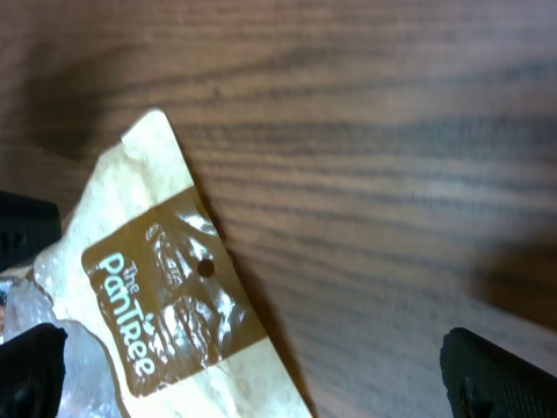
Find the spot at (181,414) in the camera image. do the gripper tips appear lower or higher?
The gripper tips are higher in the camera image.
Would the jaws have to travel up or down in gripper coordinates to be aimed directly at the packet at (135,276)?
Move down.
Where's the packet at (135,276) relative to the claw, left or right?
Should be left.
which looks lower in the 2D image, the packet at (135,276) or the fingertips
The fingertips are lower in the 2D image.
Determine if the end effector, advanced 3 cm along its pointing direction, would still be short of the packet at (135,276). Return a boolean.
true
